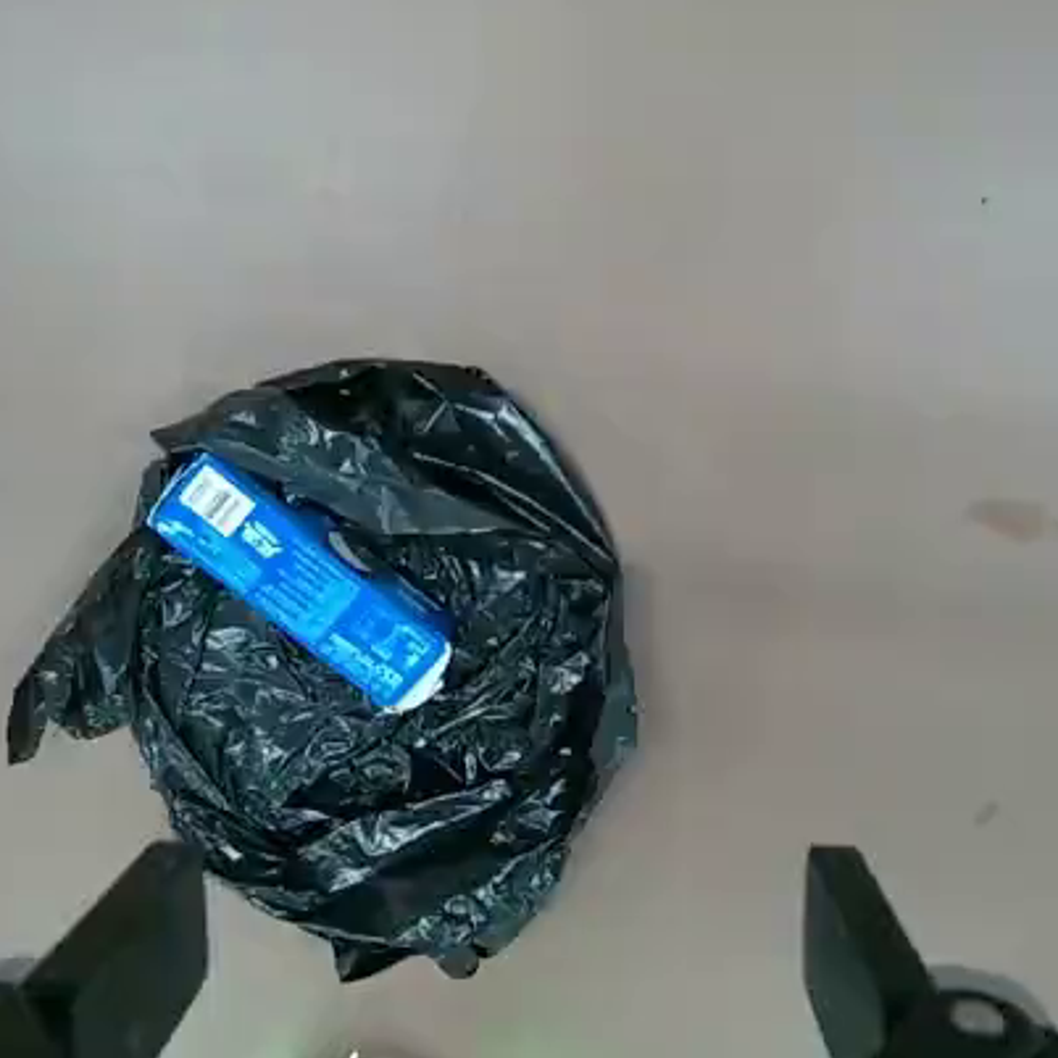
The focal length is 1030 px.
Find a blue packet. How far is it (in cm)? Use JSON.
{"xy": [298, 582], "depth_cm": 57.4}
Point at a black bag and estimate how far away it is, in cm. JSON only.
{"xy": [325, 788], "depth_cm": 66.0}
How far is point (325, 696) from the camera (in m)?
0.650
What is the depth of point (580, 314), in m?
0.597
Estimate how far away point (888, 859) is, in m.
0.691
